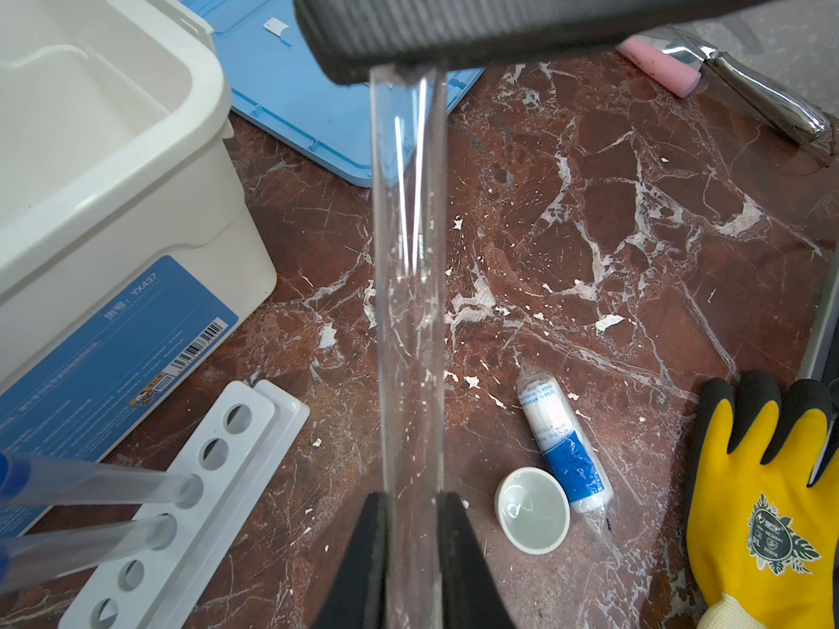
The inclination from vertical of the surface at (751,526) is 71°.
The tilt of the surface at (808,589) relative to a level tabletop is 28°.
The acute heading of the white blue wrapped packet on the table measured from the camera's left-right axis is 65°.
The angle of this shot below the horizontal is 68°.
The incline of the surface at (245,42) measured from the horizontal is 1°.
